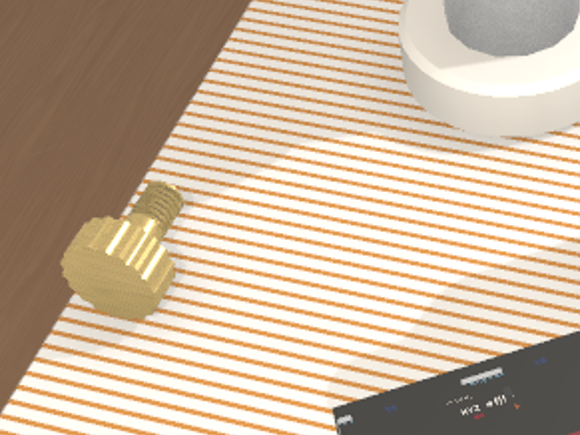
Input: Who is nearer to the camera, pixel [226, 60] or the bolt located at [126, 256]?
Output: bolt located at [126, 256]
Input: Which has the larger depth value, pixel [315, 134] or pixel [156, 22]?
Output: pixel [156, 22]
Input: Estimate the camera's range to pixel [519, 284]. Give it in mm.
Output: 836
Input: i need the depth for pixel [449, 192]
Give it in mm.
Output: 882
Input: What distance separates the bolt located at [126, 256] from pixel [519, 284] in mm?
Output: 178
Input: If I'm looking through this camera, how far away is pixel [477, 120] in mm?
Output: 895
